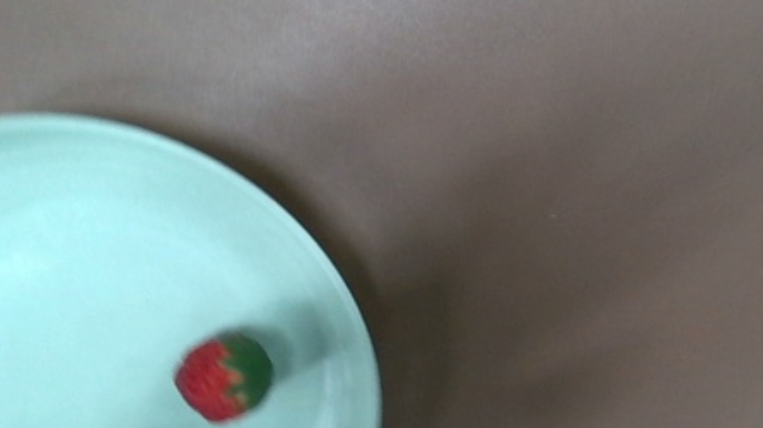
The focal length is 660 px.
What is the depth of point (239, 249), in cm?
23.6
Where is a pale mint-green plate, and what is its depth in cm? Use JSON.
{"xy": [81, 246], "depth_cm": 23.3}
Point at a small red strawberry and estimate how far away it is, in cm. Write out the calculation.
Position in the image: (224, 377)
Edges: (188, 401), (263, 351)
Size in pixels = sqrt((263 - 188)^2 + (401 - 351)^2) = 90 px
Physical size ≈ 3.1 cm
Depth = focal length * physical size / size in pixels = 660 * 3.1 / 90 = 22.7 cm
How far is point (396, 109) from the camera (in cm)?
23.2
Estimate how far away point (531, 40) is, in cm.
22.8
